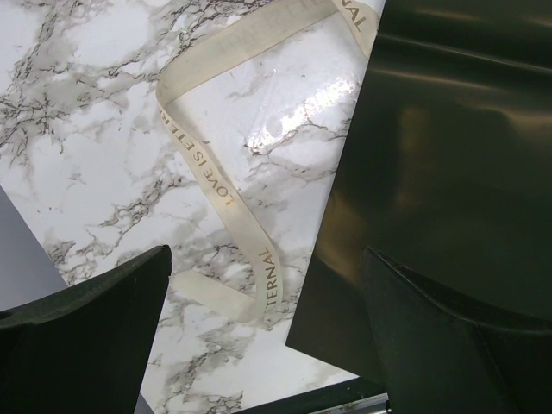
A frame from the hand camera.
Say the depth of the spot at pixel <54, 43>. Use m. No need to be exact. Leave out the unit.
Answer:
0.28
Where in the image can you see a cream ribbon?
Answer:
<212, 172>
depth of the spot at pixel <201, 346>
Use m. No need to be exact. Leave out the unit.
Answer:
0.33
